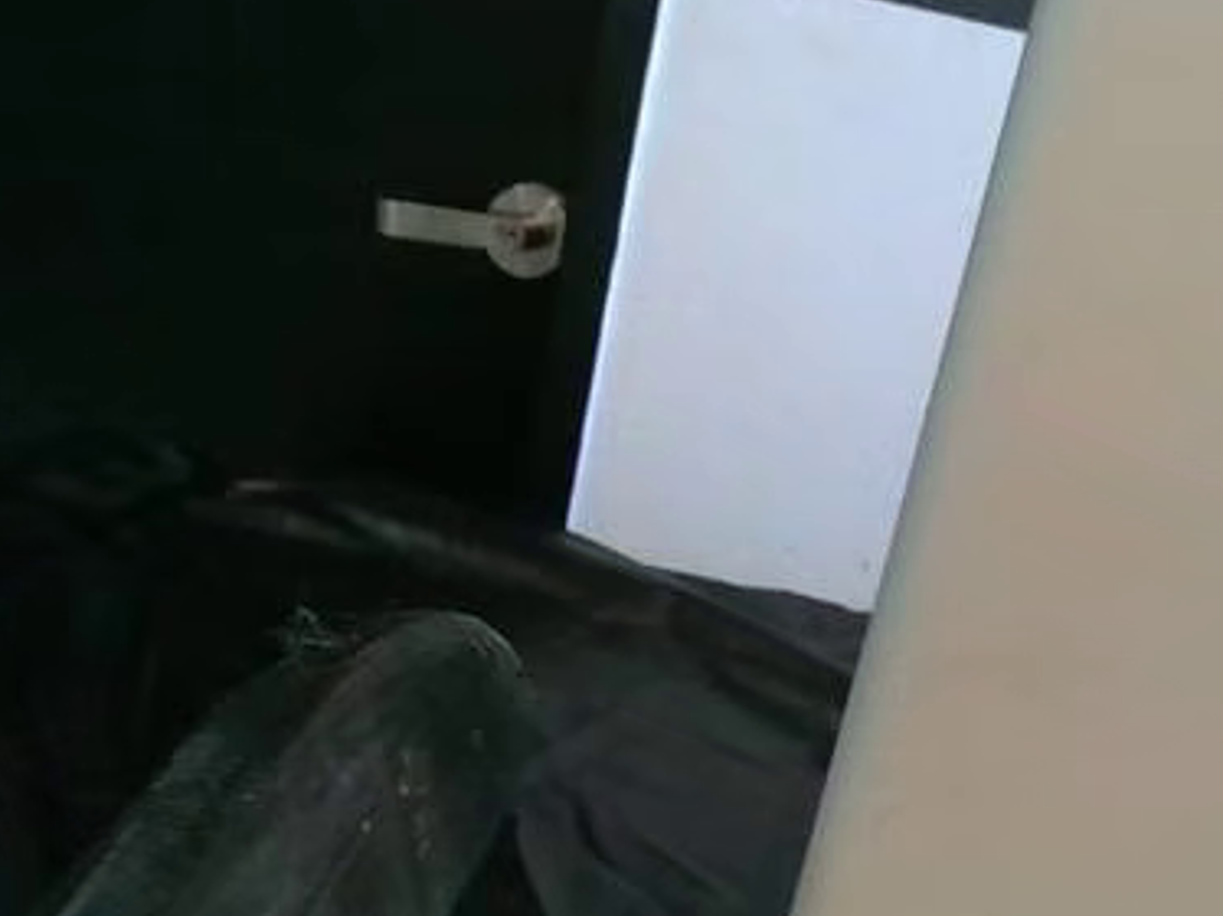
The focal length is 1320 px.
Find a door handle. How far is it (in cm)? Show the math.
Location: (521, 227)
Edge pixels: (380, 230), (564, 230)
Size in the image = 564 − 380 = 184 px
Actual size ≈ 12.3 cm
Depth = focal length × actual size / size in the image = 1320 × 12.3 / 184 = 88.2 cm
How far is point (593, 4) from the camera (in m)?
0.840
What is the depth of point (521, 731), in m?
0.091
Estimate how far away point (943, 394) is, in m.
0.080
